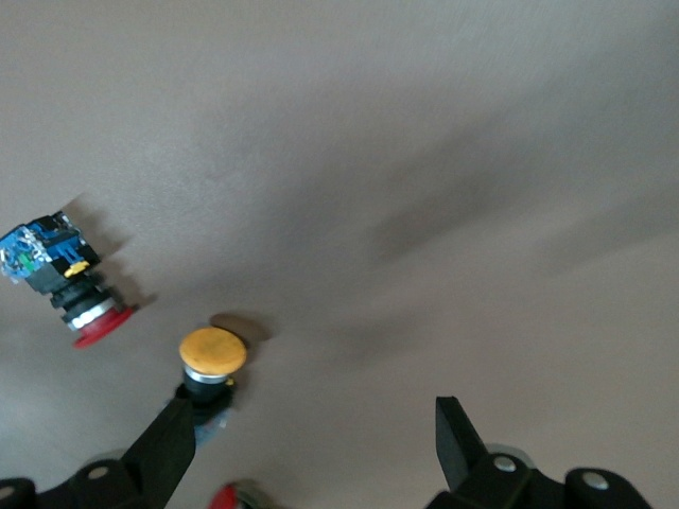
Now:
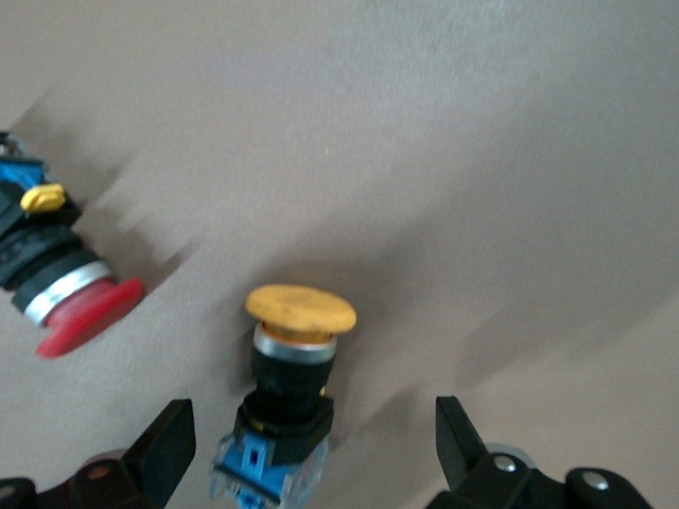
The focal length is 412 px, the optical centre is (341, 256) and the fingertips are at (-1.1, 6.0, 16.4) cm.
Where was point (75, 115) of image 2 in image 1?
[98, 208]
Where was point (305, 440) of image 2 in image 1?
[207, 415]
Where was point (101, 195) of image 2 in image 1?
[111, 254]
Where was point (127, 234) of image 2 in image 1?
[126, 278]
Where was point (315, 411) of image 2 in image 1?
[216, 400]
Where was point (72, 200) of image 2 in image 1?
[95, 255]
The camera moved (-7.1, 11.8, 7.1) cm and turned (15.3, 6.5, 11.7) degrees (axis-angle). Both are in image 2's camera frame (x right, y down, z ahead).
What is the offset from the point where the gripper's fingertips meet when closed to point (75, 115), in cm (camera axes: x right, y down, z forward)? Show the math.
In image 1: (98, 208)
Lens distortion: small
Corrected for the turn = (98, 208) rotated by (-15.3, -6.5, -11.7) degrees = (30, 380)
Disparity in y = 380 - 115 = 265 px
Pixels from centre = 380 - 256 = 124 px
Depth = (focal length * move down - pixels from centre * move ahead) / disparity = (412 * 11.8 - 124 * 7.1) / 265 = (4861.6 - 880.4) / 265 = 3981.2 / 265 = 15.0 cm
Right of the camera = (x - centre x) * depth / focal length = (75 - 341) * 15.0 / 412 = -9.7 cm
Down from the camera = (y - centre y) * depth / focal length = (115 - 256) * 15.0 / 412 = -5.1 cm
Offset = (right, down, depth) - fingertips = (-9.7, -5.1, 15.0) - (-1.1, 6.0, 16.4) = (-8.6, -11.1, -1.4) cm
Between the fingers? no
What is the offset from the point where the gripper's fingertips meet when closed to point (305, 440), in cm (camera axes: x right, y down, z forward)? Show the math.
In image 1: (207, 415)
Lens distortion: small
Corrected for the turn = (207, 415) rotated by (-15.3, -6.5, -11.7) degrees = (181, 608)
Disparity in y = 608 - 440 = 168 px
Pixels from centre = 608 - 256 = 352 px
Depth = (focal length * move down - pixels from centre * move ahead) / disparity = (412 * 11.8 - 352 * 7.1) / 168 = (4861.6 - 2499.2) / 168 = 2362.4 / 168 = 14.1 cm
Right of the camera = (x - centre x) * depth / focal length = (305 - 341) * 14.1 / 412 = -1.2 cm
Down from the camera = (y - centre y) * depth / focal length = (440 - 256) * 14.1 / 412 = 6.3 cm
Offset = (right, down, depth) - fingertips = (-1.2, 6.3, 14.1) - (-1.1, 6.0, 16.4) = (-0.1, 0.3, -2.3) cm
Between the fingers? yes
